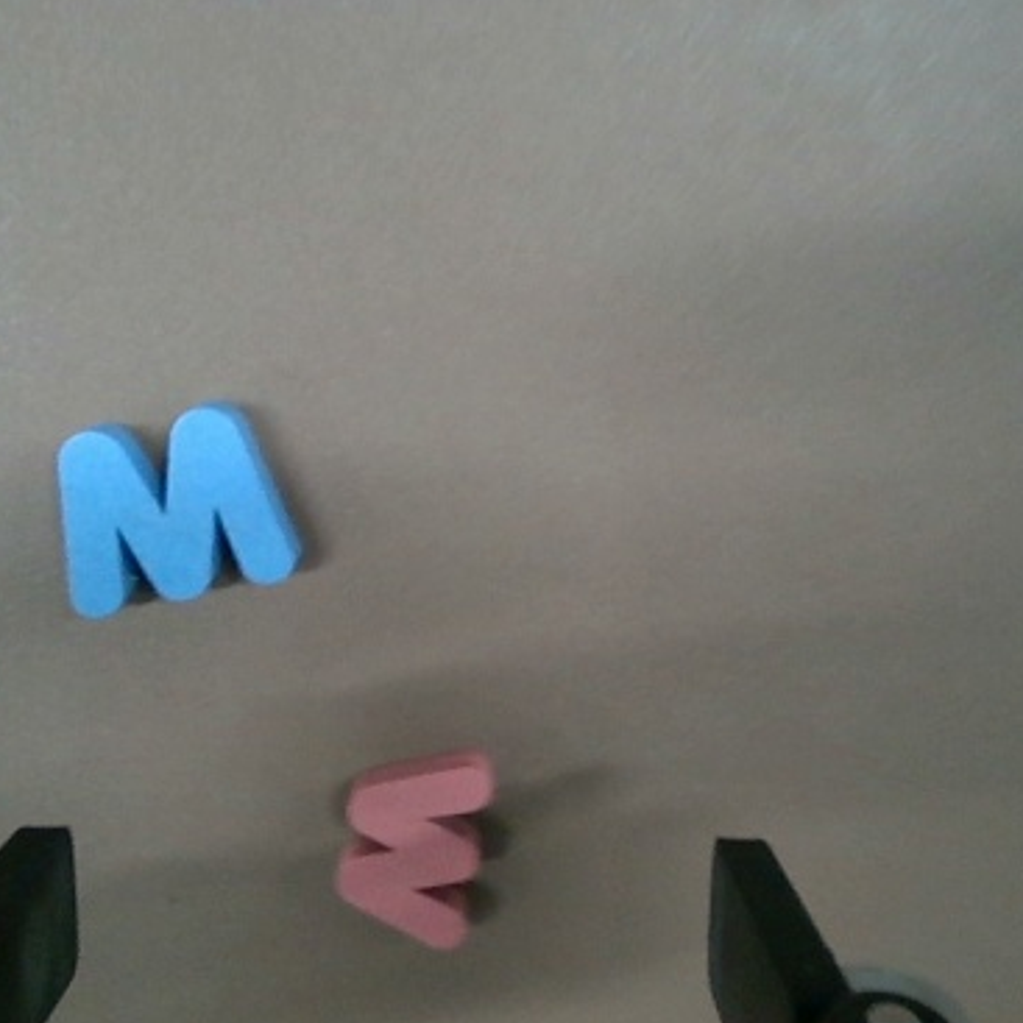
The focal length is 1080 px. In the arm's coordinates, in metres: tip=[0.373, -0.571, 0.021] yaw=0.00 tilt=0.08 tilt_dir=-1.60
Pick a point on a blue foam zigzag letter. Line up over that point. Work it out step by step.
Blue foam zigzag letter: at (177, 511)
Spot straight below the gripper: (403, 819)
Gap right in the picture ≈ -0.035 m
Gap up in the picture ≈ 0.055 m
Picture right, in the arm's axes = (cos(yaw), sin(yaw)) = (cos(0.00), sin(0.00)) = (1.000, 0.000)
Picture up, in the arm's axes = (-sin(yaw), cos(yaw)) = (0.000, 1.000)
Move = gap right × picture right + gap up × picture up = -0.035 × (1.000, 0.000) + 0.055 × (0.000, 1.000) = (-0.035, 0.055) m
Goal = tip + move = (0.373, -0.571) + (-0.035, 0.055) = (0.338, -0.516) m
Length of the move = √((-0.035)² + 0.055²) = 0.065 m
Lined up before moving (within 0.02 m)? 0.065 ≥ 0.02, so no
